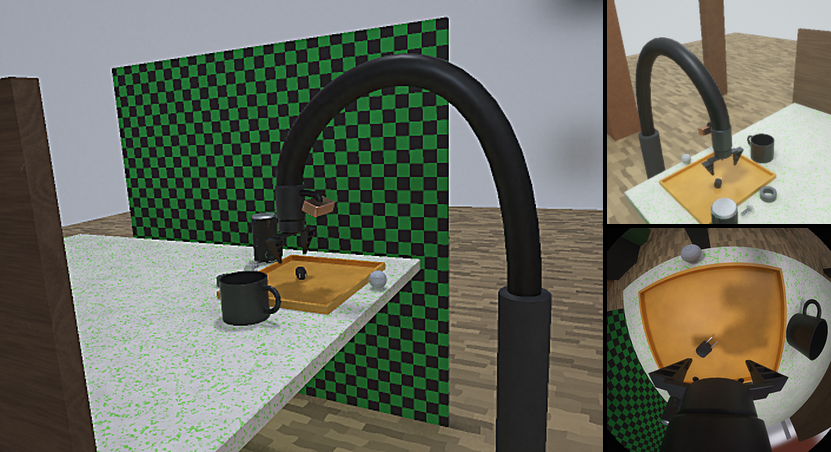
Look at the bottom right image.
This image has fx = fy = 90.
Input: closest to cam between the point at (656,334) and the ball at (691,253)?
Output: The ball at (691,253)
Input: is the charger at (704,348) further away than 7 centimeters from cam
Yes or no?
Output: Yes
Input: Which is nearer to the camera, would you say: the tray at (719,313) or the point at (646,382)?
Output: The tray at (719,313)
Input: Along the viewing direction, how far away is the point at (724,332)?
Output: 16.6 centimeters
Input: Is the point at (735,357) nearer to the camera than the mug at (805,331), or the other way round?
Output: The mug at (805,331)
